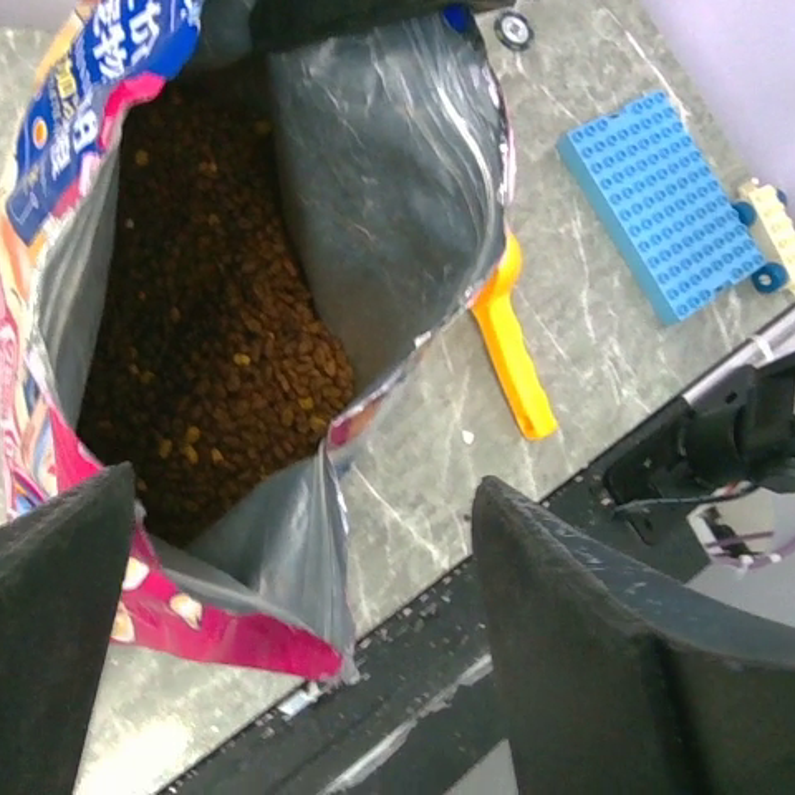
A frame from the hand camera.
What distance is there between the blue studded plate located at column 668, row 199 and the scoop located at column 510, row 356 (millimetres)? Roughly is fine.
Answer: 244
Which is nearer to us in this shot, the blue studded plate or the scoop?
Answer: scoop
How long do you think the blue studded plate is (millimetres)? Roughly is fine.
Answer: 189
